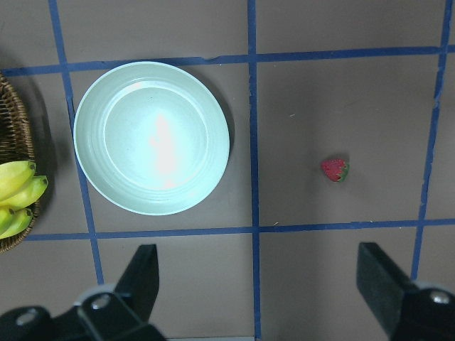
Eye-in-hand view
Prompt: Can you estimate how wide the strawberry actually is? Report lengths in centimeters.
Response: 3.1 centimeters

